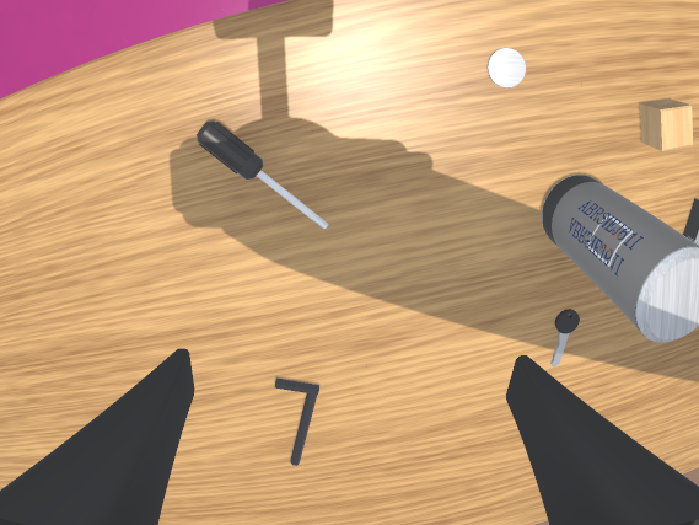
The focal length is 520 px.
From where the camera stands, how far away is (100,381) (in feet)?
1.241

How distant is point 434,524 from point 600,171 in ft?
1.204

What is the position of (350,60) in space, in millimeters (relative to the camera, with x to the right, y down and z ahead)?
(2, -120, 292)

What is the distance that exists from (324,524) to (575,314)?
307 millimetres

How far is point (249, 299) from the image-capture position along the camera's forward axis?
13.93 inches

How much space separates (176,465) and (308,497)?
4.93 inches

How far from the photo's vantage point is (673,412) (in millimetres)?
433

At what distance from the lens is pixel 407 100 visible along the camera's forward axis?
0.304m

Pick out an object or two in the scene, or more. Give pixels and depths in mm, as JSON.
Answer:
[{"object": "block", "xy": [666, 124], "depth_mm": 287}, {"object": "screwdriver", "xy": [245, 161], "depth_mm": 297}, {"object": "coin", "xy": [506, 68], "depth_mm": 295}, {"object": "can", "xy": [632, 257], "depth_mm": 230}, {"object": "hex key", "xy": [305, 416], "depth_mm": 391}]

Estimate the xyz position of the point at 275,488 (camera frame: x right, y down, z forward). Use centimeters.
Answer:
(-6.6, 20.6, 43.6)

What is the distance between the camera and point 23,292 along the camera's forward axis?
0.342m

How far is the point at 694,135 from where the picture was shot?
319 millimetres

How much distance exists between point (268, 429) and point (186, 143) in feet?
0.776

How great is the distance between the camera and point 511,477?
1.470 feet

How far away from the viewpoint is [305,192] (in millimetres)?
324
